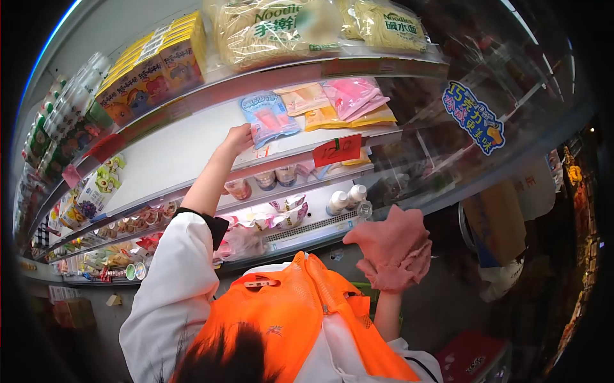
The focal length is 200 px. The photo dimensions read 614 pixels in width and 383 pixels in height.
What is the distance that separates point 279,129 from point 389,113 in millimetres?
335

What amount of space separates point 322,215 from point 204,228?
82.1cm

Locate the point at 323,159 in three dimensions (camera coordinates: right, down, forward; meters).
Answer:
(0.040, -0.091, 0.575)

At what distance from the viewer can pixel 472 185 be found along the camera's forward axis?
405 mm

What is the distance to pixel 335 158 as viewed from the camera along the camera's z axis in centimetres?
58.3

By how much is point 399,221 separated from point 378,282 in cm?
12.5

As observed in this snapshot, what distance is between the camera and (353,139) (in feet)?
1.790

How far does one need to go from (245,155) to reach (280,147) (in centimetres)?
10.1

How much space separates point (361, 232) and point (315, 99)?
0.407 m

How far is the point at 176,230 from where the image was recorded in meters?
0.248

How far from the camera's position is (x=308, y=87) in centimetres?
55.8

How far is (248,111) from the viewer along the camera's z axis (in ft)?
1.778

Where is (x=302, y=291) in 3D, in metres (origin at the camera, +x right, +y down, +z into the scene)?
(-0.015, 0.215, 0.383)

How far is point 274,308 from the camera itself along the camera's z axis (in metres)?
0.288

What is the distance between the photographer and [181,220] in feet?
0.878

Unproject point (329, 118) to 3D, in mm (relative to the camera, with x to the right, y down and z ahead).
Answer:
(58, -212, 552)

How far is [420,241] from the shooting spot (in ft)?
1.133

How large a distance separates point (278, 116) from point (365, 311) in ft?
1.957
